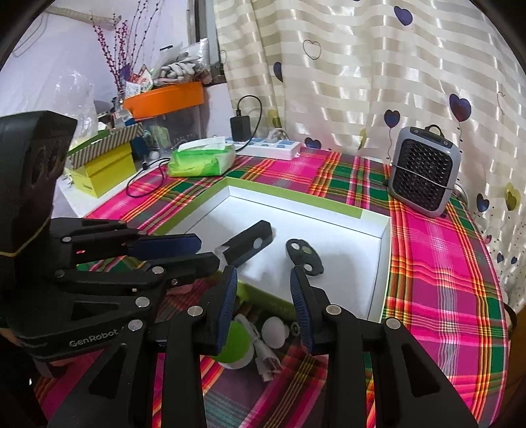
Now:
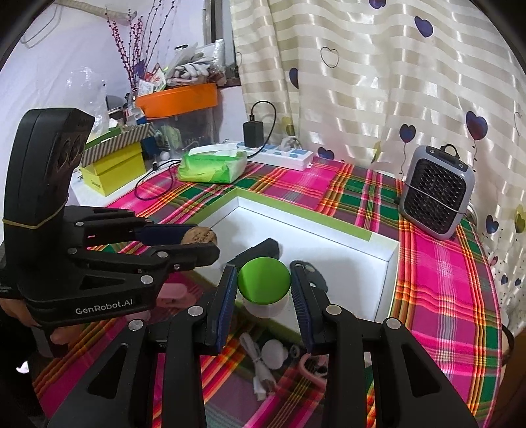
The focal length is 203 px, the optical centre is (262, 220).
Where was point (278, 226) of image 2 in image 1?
[270, 210]
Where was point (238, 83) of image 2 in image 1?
[224, 80]
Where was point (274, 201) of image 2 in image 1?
[265, 187]
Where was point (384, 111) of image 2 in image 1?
[368, 98]
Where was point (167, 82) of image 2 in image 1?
[153, 82]
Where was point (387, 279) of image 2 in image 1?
[381, 254]
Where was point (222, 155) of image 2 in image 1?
[211, 149]
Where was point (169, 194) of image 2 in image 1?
[160, 190]
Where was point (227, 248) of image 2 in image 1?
[220, 232]
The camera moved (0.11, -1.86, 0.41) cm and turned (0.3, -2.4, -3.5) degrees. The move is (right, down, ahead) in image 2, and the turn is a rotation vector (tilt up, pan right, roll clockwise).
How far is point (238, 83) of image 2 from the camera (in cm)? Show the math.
In image 1: (224, 80)
Lens distortion: too large to triangulate
Estimated depth: about 52.3 cm
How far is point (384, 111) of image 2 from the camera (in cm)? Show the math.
In image 1: (368, 98)
Lens distortion: too large to triangulate
Estimated depth: about 34.0 cm
